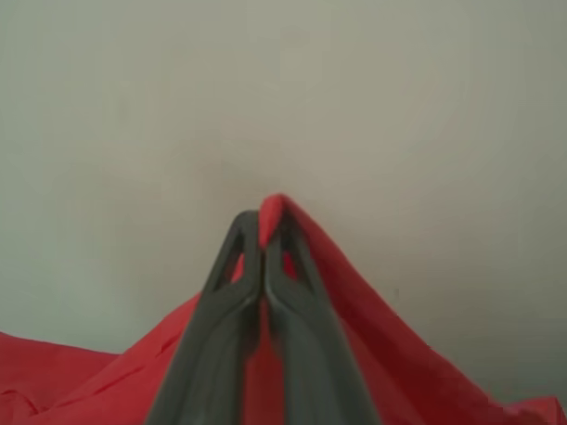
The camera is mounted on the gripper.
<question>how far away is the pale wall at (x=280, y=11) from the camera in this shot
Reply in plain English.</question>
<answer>I'd estimate 30.6 centimeters.</answer>
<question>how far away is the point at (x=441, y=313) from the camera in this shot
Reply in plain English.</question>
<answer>I'd estimate 41.5 centimeters.</answer>
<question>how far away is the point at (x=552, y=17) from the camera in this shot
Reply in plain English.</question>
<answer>I'd estimate 26.1 centimeters.</answer>
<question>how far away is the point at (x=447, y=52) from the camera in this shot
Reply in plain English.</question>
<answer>I'd estimate 28.9 centimeters.</answer>
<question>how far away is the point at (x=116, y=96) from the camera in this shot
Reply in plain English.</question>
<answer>I'd estimate 38.6 centimeters.</answer>
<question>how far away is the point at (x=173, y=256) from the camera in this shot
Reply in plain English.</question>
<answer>I'd estimate 48.2 centimeters.</answer>
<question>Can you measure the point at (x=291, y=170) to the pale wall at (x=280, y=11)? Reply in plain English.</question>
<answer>About 12.3 centimeters, straight-line.</answer>
